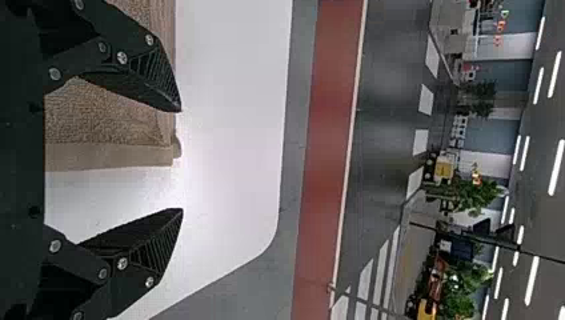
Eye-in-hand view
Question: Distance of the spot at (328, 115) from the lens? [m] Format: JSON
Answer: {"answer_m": 2.36}

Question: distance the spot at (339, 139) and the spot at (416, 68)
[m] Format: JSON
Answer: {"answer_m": 3.44}

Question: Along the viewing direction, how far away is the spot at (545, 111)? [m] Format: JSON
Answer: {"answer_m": 8.34}

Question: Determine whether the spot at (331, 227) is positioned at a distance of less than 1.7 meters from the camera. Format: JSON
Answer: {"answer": false}

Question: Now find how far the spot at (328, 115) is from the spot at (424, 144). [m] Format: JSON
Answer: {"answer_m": 5.93}

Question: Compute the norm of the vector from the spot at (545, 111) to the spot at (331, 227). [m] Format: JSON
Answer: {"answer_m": 9.24}

